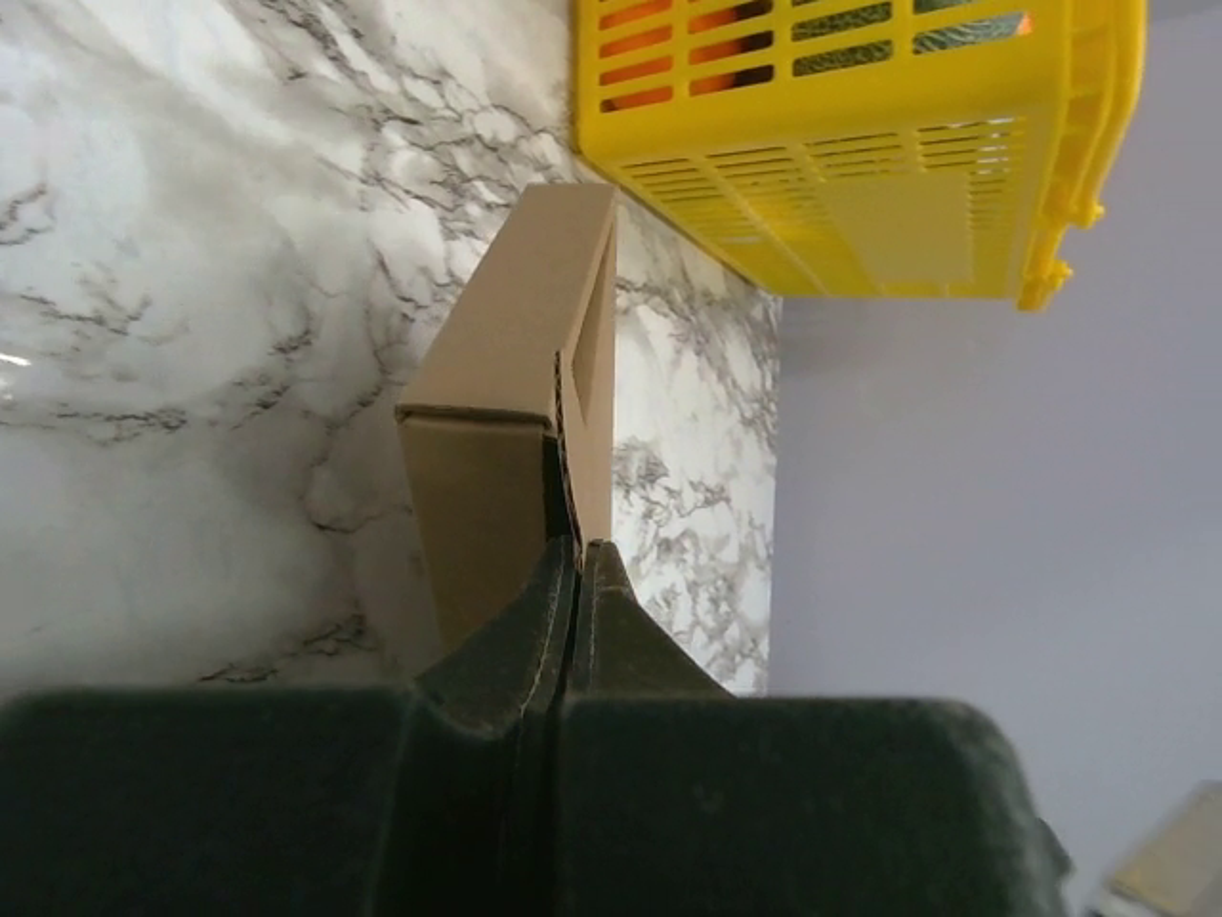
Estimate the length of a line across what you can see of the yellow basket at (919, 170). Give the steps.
Actual span ~ 23.8 cm
Edges: (583, 154), (1116, 154)
Span in the image = 1116 - 583 = 533 px
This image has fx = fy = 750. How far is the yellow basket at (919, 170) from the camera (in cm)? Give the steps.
Depth = focal length * actual span / span in the image = 750 * 23.8 / 533 = 33.5 cm
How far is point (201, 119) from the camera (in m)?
0.20
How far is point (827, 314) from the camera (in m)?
0.83
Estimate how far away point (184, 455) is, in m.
0.20
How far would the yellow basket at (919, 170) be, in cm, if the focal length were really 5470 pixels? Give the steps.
Depth = focal length * actual span / span in the image = 5470 * 23.8 / 533 = 244.3 cm
